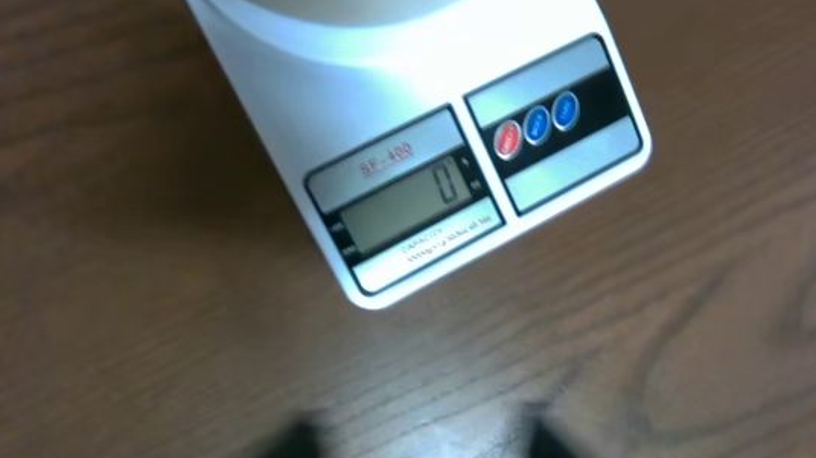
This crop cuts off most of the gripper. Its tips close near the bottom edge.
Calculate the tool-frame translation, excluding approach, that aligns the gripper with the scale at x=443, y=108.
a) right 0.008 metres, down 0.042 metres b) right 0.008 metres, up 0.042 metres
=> b
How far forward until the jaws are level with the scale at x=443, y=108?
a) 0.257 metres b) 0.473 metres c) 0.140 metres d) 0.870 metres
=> c
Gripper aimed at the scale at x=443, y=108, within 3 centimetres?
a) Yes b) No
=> b
